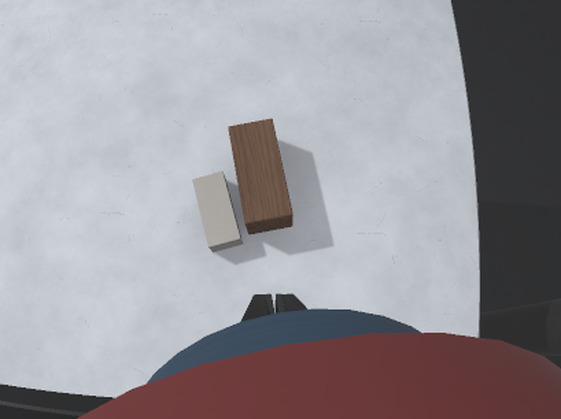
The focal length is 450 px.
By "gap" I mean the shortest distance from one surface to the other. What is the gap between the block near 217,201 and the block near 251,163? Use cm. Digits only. 0.7
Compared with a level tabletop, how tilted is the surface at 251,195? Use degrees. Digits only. 0
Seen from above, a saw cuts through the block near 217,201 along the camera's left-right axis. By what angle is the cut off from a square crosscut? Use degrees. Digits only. 14
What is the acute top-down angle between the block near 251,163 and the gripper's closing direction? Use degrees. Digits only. 81
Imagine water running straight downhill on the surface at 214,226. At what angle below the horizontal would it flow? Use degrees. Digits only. 0
